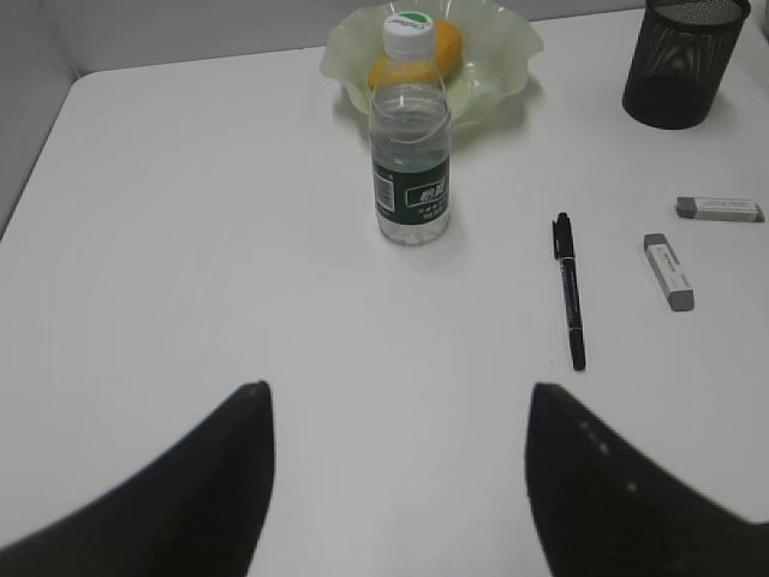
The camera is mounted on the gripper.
From the camera's view, the space between the grey-and-white eraser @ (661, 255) and the bottle @ (410, 119) lies on which side of the bottle @ (410, 119), left or right? right
Which image half, right or left, should the arm drop a lid in so it is on the other side from the grey-and-white eraser? left
